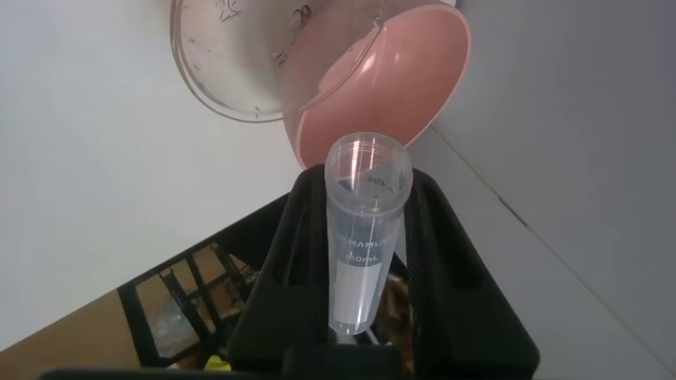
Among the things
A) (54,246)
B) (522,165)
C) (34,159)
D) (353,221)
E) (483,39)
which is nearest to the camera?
(353,221)

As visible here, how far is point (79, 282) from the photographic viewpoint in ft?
1.065

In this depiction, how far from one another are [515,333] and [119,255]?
0.359 metres

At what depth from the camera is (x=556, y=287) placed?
1.310 feet

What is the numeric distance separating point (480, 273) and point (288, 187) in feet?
1.113

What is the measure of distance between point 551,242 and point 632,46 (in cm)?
21.9

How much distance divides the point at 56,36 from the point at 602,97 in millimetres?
343

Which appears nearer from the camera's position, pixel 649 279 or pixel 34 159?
pixel 34 159

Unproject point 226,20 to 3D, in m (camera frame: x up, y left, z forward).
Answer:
(0.107, 0.067, 0.210)

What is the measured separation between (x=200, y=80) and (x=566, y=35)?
0.265 meters

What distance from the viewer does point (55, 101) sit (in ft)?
0.628

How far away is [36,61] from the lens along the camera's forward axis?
172 millimetres

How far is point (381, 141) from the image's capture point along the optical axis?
12.0 centimetres

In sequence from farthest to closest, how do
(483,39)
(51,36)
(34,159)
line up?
(483,39) > (34,159) > (51,36)

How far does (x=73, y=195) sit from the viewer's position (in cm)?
24.6

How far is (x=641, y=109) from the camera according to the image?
0.230 metres

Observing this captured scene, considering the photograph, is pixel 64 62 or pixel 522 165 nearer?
pixel 64 62

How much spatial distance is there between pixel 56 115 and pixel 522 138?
14.67 inches

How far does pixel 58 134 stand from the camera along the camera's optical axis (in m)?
0.206

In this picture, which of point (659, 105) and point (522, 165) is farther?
point (522, 165)

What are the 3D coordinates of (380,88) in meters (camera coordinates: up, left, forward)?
(0.095, -0.041, 0.309)

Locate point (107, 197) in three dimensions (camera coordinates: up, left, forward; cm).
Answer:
(-0.3, 17.8, 26.5)

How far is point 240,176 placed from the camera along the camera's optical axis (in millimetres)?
340
